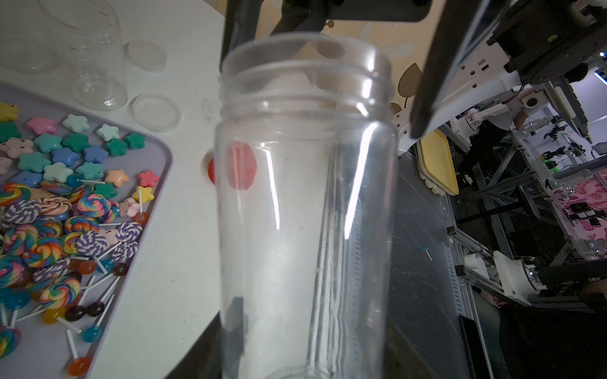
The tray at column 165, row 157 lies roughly 12.9 inches from the fingertips.
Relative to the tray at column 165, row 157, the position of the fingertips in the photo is lower.
